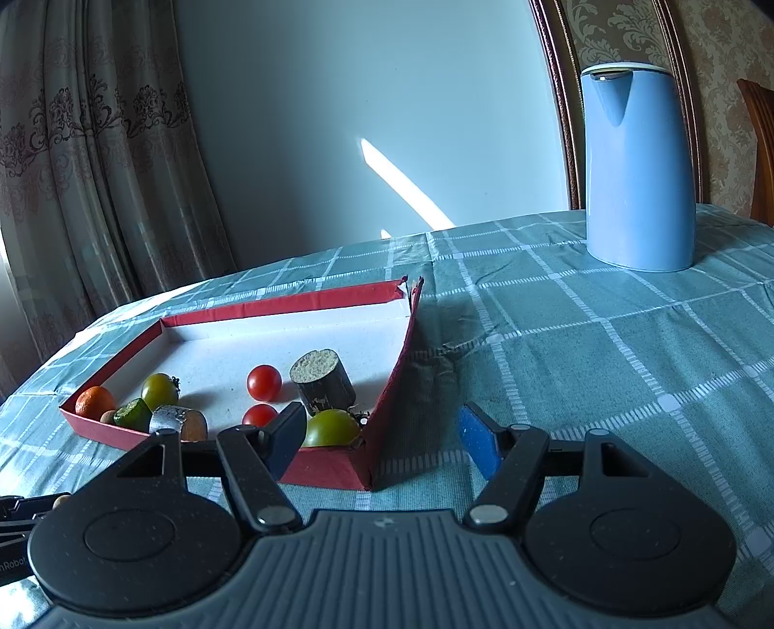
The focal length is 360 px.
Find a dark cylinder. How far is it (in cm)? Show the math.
Position in the image: (320, 379)
Opposite edges: (300, 395), (345, 372)
Size in the image = sqrt((345 - 300)^2 + (395 - 372)^2) = 51 px
Real size ≈ 3.1 cm
Depth = focal length * real size / size in the image = 360 * 3.1 / 51 = 21.9 cm
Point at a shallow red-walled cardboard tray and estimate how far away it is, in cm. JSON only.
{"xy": [334, 468], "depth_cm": 15.9}
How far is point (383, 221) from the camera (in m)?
1.104
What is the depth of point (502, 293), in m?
0.327
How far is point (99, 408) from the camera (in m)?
0.244
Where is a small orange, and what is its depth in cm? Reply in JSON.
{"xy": [95, 400], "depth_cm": 24.4}
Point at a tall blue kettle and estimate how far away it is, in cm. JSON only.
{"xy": [641, 206], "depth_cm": 29.0}
